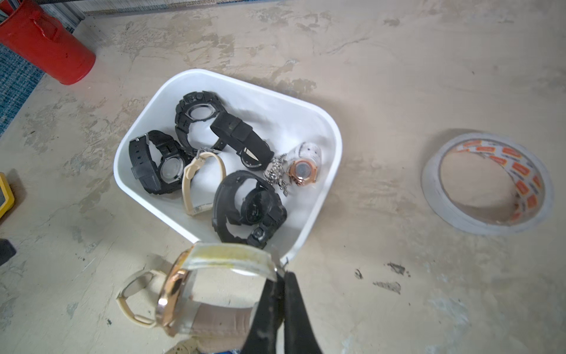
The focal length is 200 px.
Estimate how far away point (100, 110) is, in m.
0.38
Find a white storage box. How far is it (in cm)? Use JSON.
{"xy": [287, 121], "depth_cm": 24.7}
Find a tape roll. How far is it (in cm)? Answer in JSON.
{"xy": [511, 157], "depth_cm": 19.9}
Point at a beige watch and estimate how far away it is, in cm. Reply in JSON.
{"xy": [203, 155], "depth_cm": 25.6}
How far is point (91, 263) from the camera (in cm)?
27.4
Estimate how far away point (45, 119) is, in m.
0.41
